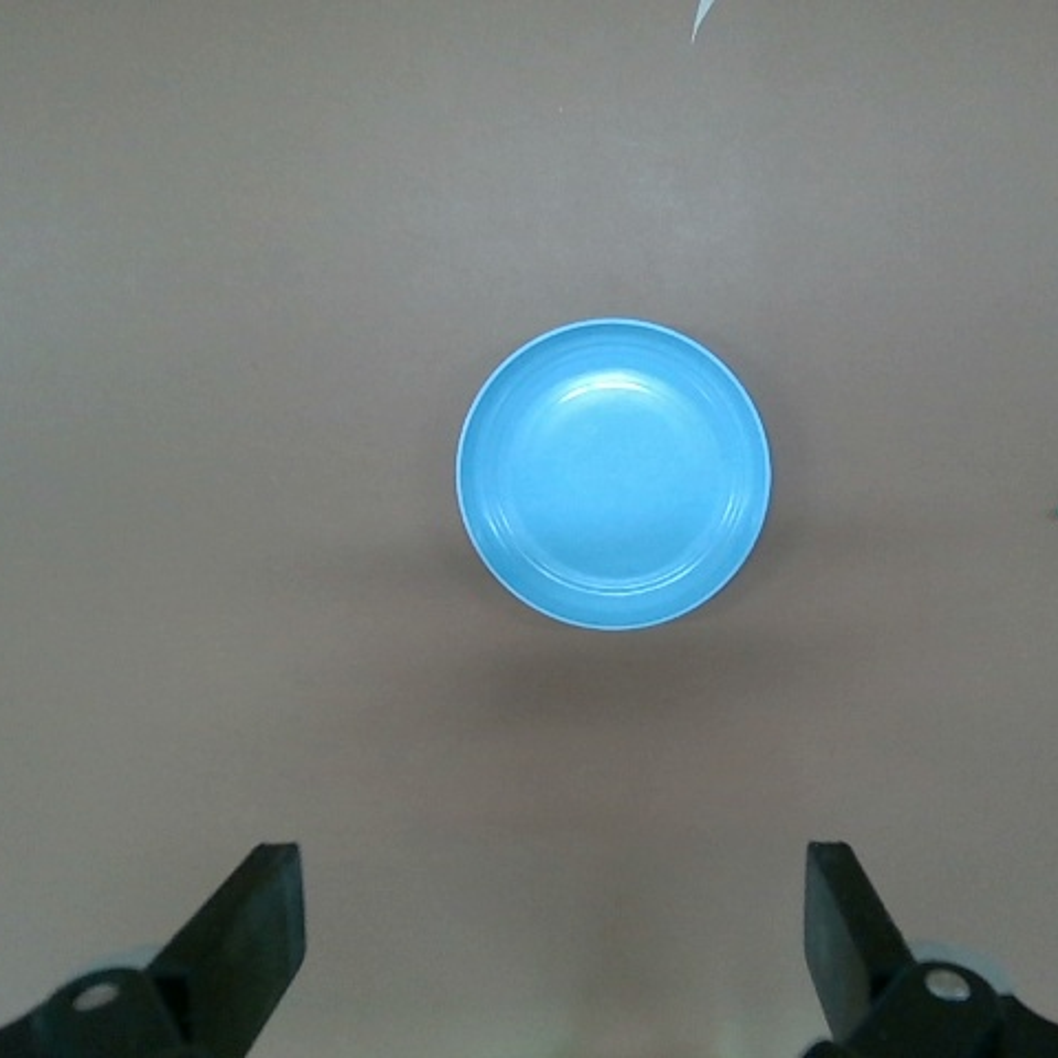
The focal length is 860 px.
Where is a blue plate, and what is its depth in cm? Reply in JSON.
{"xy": [611, 452], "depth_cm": 55.1}
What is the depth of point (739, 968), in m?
0.637
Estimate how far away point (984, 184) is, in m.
0.519
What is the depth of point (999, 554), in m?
0.568
